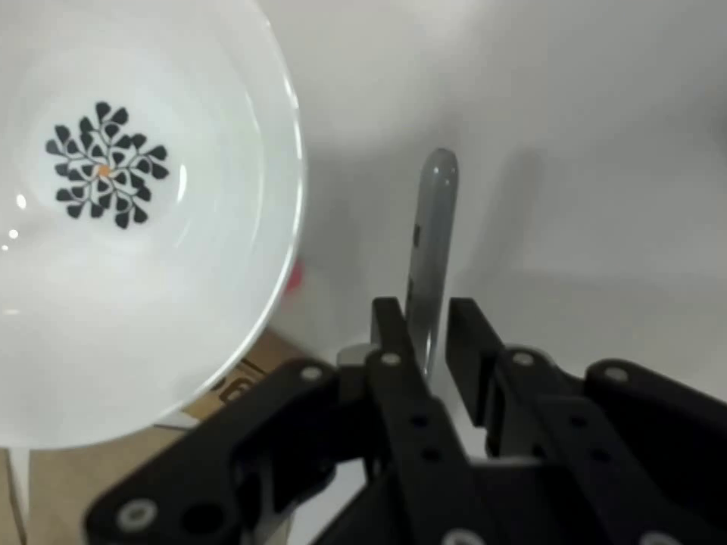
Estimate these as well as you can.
Input: If you measured straight from the spot at x=70, y=88 to the green marker at x=433, y=242 with a ruler, what would you get? Report lengths in centimetres. Tell me briefly.
Output: Somewhere around 13.2 cm.
Input: Let me know whether the green marker at x=433, y=242 is farther from the camera than 37 cm. (Y/N)
Output: N
Input: What's the depth to the spot at x=358, y=51? Report lengths in centimetres. Tell me briefly.
Output: About 19.4 cm from the camera.
Input: For this image, determine the depth of the spot at x=23, y=368. Report lengths in centimetres. Answer in a sentence.
Output: The spot at x=23, y=368 sits about 15.9 cm away.
